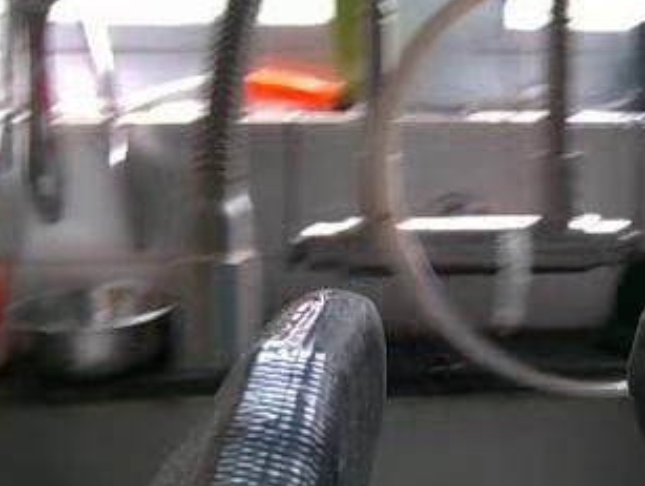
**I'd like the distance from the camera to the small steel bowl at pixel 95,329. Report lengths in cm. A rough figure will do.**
About 46 centimeters.

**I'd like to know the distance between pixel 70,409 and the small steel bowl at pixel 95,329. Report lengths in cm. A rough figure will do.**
About 5 centimeters.

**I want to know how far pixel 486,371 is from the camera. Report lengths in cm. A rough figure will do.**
About 45 centimeters.

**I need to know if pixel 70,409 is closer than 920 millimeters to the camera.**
Yes.

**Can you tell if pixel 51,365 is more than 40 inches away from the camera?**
No.

